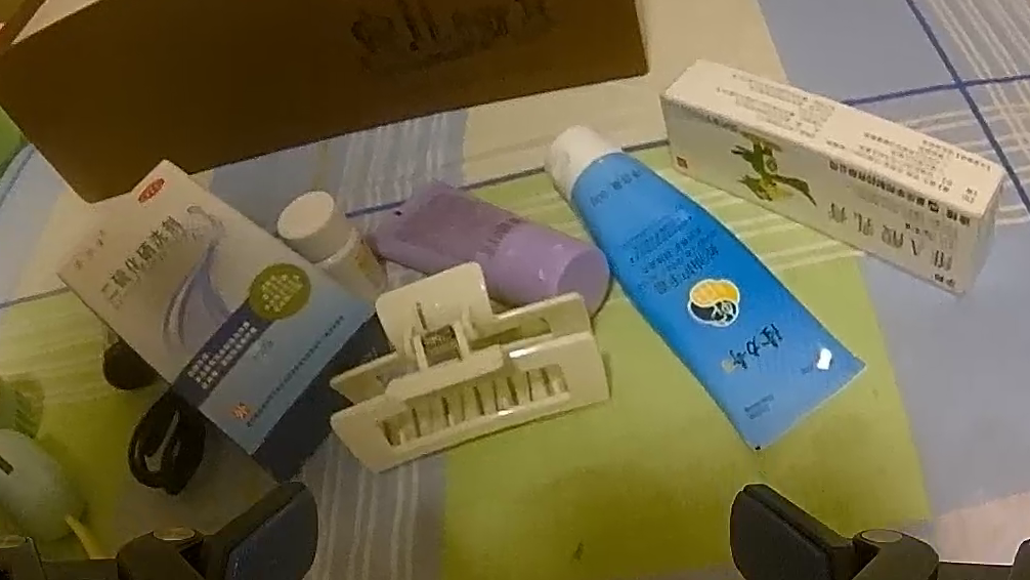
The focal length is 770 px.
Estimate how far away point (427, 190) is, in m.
0.325
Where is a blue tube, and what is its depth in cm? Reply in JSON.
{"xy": [727, 317], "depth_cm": 24.5}
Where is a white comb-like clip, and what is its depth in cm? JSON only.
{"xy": [465, 372], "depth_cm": 22.6}
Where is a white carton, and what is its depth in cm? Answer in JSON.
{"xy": [903, 197], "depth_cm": 21.9}
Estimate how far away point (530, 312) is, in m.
0.238
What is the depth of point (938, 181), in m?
0.211
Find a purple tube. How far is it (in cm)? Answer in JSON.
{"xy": [527, 261], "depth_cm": 25.4}
